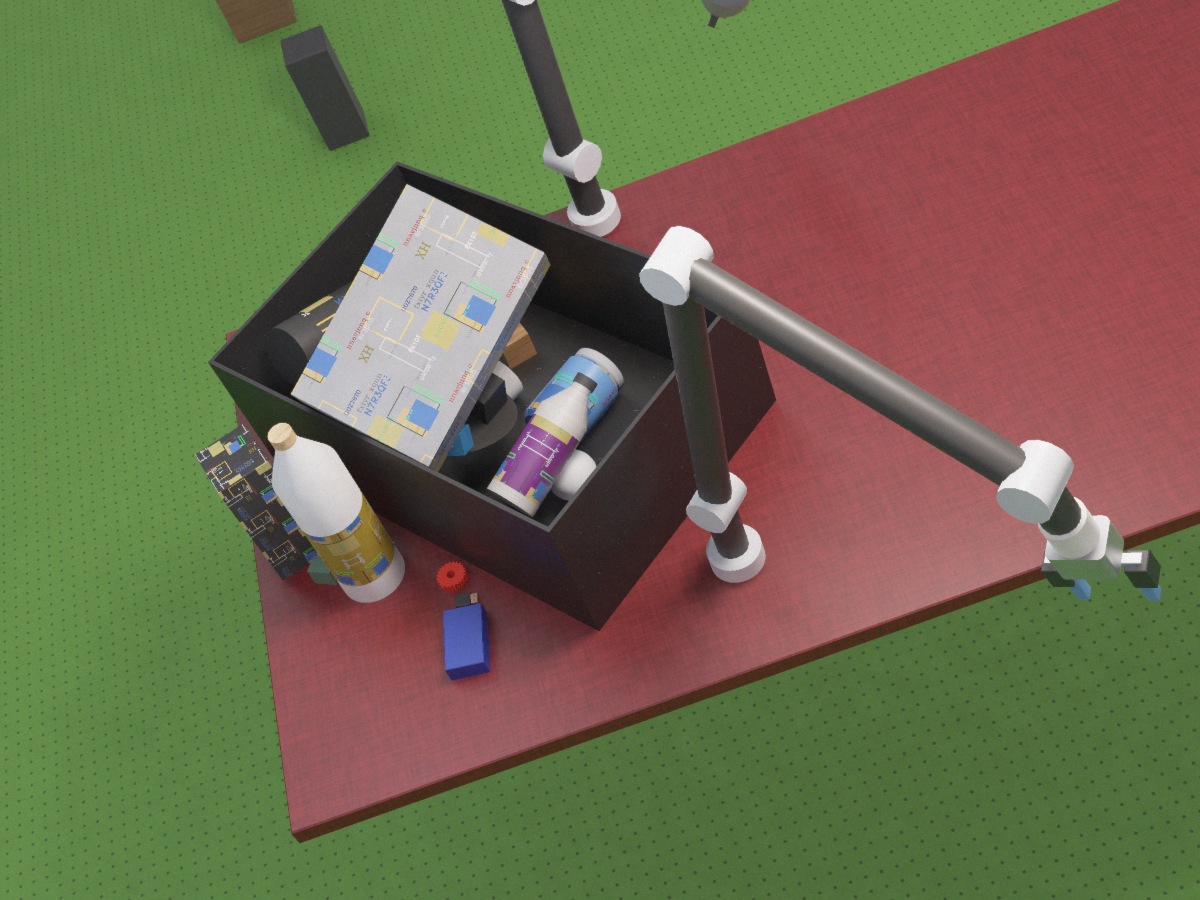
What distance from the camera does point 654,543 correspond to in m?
2.192

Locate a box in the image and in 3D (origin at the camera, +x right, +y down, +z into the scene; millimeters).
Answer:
(256, 500), at (-438, 64, 2230)

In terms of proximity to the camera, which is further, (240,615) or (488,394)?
(240,615)

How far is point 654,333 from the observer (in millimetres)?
2365

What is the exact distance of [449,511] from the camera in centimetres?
216.5

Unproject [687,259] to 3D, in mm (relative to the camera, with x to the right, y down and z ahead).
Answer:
(85, -184, 1690)

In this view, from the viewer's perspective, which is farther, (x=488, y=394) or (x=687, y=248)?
(x=488, y=394)

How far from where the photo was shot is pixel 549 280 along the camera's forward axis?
2.440 meters

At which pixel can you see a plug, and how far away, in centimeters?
(466, 599), 223.4 centimeters

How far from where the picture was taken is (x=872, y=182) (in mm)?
2501

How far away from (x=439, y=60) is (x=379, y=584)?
95.93 inches

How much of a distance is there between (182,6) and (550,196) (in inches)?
59.31

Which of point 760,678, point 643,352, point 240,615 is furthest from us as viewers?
point 240,615

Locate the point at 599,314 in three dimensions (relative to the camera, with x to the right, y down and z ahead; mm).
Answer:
(-1, -188, 2424)

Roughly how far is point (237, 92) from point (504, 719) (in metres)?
2.855

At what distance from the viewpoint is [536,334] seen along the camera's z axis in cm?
249.2

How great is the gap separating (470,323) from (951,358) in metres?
0.628

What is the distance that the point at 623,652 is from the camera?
2135 millimetres

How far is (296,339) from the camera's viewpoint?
2.299 m
